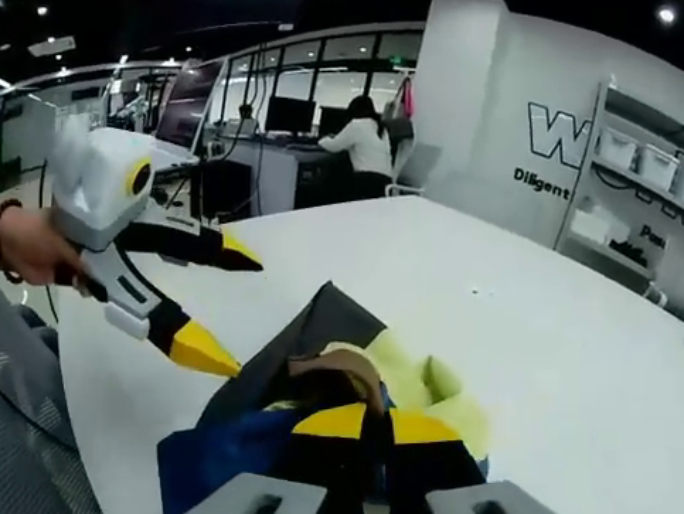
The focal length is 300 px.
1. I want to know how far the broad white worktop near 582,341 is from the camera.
The depth at the broad white worktop near 582,341 is 37.8 centimetres.
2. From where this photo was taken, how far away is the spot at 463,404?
The spot at 463,404 sits 20.6 centimetres from the camera.
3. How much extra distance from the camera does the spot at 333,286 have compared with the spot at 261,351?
The additional distance from the camera to the spot at 333,286, beyond the spot at 261,351, is 4.9 centimetres.
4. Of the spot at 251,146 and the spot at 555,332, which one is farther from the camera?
Of the two, the spot at 555,332 and the spot at 251,146, the farther is the spot at 251,146.
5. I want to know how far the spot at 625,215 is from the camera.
The spot at 625,215 sits 162.3 centimetres from the camera.
